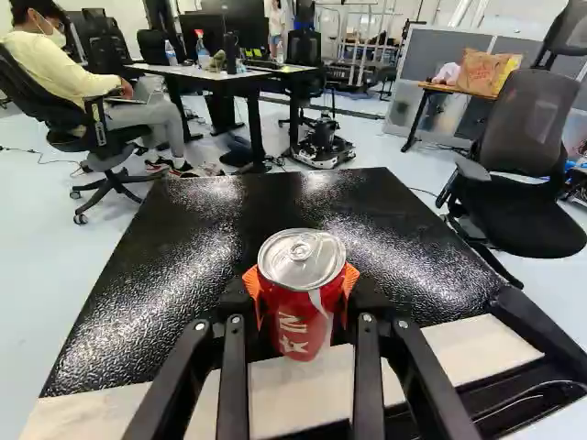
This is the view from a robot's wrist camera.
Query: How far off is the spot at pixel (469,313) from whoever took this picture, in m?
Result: I'd estimate 0.226 m.
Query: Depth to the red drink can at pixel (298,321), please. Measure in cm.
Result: I'd say 13.8 cm.
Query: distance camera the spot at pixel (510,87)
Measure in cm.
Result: Approximately 93.8 cm.
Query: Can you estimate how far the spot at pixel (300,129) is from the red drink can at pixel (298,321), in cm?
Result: ~296.2 cm
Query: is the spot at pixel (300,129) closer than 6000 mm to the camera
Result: Yes.
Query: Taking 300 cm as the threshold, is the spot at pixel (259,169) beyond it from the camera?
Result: No.
